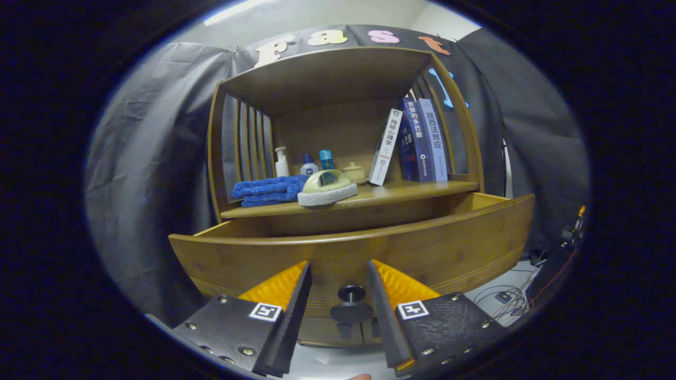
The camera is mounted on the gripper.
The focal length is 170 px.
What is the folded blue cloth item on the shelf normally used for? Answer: It looks like a towel, which is normally used for drying or wiping things.
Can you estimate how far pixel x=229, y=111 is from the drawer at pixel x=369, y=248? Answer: around 38.4 inches
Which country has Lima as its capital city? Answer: Lima is the capital of Peru.
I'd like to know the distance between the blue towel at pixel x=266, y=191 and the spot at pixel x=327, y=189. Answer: around 5.8 inches
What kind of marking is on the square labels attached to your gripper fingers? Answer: They have black-and-white square patterns that look like fiducial markers.
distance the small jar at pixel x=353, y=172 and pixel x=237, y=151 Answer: around 13.5 inches
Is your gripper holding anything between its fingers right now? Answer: No, the fingers are open and nothing is held between them.
